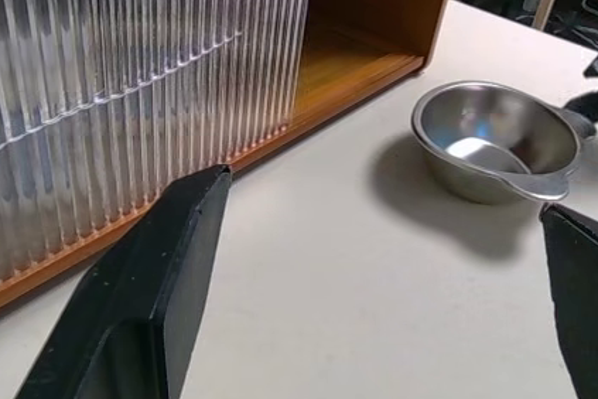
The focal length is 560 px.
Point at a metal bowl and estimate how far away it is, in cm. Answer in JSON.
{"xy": [498, 145], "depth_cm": 43.9}
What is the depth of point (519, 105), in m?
0.429
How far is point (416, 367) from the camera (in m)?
0.258
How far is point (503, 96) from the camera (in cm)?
43.3
